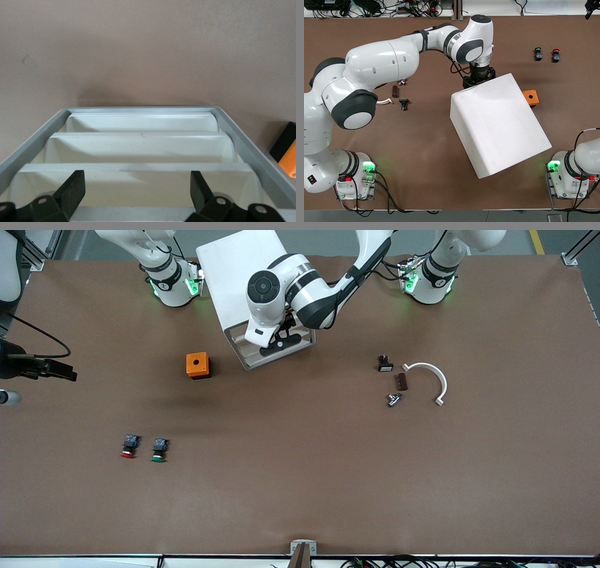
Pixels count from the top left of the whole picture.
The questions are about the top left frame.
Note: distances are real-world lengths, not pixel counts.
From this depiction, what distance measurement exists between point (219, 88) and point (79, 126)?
10.04 inches

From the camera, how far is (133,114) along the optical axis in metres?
0.315

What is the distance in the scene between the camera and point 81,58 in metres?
0.301

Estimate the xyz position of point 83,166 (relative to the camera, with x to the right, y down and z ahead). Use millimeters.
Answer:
(-72, 58, 194)

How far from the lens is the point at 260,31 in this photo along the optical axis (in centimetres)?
26.8

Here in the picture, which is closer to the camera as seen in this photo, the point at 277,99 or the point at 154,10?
the point at 154,10

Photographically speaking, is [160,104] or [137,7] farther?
[160,104]

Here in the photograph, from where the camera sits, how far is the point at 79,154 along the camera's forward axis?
0.852 ft

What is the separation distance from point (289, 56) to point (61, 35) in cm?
36.4

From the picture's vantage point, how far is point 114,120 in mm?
317

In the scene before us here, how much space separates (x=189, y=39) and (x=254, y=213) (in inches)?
9.83

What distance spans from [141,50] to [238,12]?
15.2cm

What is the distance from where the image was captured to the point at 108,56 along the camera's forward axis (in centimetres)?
29.7

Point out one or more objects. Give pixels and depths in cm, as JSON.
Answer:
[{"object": "drawer", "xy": [138, 182], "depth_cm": 19.2}]

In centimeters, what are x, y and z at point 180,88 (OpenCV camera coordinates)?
(5.4, -4.2, 31.2)

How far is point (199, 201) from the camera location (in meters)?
0.125

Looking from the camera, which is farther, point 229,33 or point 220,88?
point 220,88

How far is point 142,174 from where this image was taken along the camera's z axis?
0.189 metres
